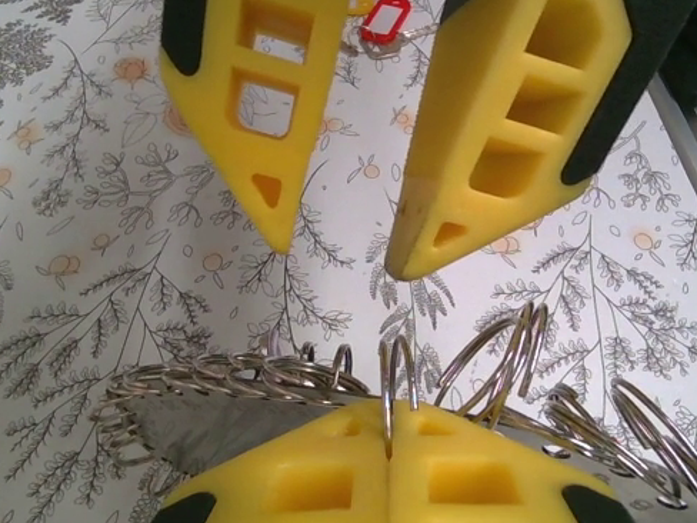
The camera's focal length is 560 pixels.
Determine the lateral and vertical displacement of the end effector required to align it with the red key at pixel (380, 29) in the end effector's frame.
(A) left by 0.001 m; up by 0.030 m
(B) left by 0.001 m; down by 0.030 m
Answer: A
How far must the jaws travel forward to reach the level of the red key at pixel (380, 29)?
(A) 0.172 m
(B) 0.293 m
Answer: B
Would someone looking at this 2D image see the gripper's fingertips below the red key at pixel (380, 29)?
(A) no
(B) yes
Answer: B
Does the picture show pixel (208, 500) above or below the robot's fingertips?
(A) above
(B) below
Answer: B
